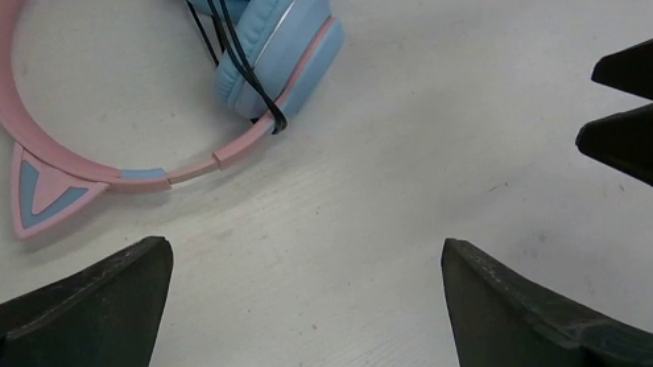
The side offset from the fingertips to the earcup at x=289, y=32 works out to 1.4 centimetres left.
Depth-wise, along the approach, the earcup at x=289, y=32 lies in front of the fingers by 16.2 centimetres.
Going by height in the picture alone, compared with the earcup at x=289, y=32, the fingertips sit lower.
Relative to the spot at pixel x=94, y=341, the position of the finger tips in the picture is higher.
